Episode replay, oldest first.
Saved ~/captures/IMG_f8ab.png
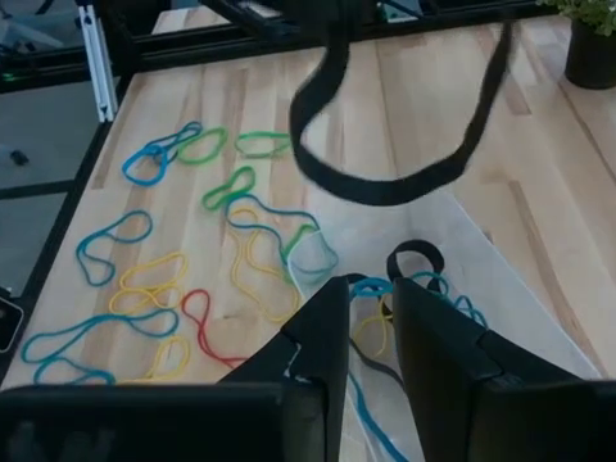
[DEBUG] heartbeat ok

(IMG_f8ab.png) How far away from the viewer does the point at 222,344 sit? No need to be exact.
37 centimeters

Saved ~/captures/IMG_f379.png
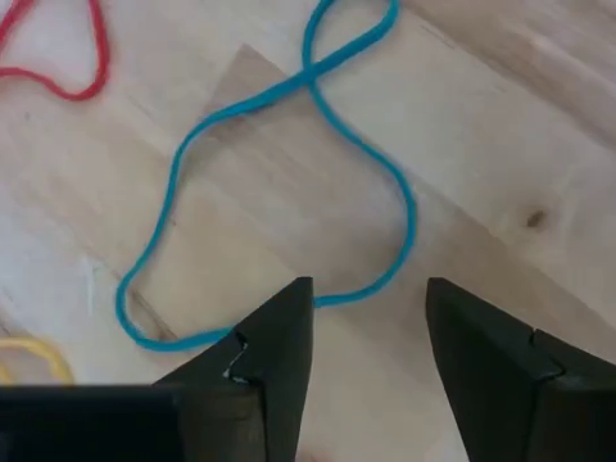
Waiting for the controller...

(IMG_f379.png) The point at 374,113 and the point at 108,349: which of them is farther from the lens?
the point at 108,349

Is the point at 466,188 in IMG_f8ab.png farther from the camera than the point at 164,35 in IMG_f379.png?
yes

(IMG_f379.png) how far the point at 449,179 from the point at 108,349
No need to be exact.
13 centimeters

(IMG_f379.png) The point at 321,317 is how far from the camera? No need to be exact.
12 centimeters

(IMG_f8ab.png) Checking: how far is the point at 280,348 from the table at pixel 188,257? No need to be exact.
38 centimeters

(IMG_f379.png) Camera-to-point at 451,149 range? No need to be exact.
10 centimeters

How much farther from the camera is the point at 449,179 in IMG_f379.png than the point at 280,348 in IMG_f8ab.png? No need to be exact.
4 centimeters

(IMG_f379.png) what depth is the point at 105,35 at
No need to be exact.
14 centimeters

